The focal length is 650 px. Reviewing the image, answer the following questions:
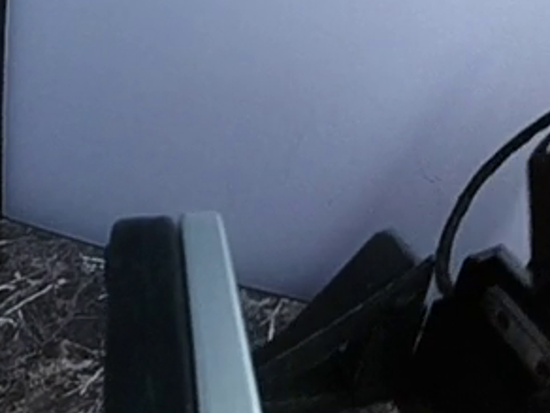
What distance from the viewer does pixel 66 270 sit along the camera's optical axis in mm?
777

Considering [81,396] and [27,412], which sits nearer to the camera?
[27,412]

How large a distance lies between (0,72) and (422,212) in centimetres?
62.9

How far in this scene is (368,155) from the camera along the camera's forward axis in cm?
79.6

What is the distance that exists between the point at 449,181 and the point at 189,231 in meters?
0.723

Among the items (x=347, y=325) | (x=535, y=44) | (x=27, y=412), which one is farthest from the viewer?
(x=535, y=44)

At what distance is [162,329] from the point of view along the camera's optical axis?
0.264ft

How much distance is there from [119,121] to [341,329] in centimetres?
73.9

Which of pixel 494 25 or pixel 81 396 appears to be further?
pixel 494 25

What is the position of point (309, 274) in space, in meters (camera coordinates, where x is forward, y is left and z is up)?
(0.868, -0.047, -0.091)

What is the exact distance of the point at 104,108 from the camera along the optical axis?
867 millimetres

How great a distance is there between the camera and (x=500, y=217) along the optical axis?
2.558 ft

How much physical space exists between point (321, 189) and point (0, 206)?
514mm

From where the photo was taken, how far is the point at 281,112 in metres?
0.806

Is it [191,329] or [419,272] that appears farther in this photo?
[419,272]

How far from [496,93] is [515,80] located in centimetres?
2.8

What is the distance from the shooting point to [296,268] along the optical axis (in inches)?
34.26

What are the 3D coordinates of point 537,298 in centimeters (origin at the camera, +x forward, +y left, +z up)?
(17.5, -7.6, -2.7)

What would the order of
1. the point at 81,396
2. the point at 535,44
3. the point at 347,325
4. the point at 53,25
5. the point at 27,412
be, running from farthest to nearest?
the point at 53,25 → the point at 535,44 → the point at 81,396 → the point at 27,412 → the point at 347,325

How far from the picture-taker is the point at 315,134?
80.4cm

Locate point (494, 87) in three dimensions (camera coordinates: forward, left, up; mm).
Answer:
(731, -263, 134)

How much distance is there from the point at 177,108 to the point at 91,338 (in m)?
0.332

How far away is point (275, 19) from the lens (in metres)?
0.769
